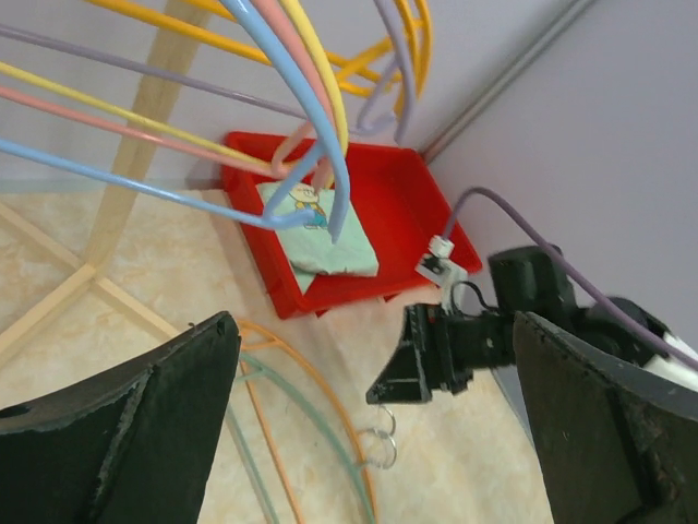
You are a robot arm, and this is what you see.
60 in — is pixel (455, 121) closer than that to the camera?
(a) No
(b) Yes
(b) Yes
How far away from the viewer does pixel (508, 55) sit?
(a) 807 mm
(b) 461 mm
(a) 807 mm
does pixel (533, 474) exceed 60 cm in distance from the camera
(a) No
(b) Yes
(b) Yes
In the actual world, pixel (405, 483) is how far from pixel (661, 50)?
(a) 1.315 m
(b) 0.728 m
(b) 0.728 m
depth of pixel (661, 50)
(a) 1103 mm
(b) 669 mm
(b) 669 mm
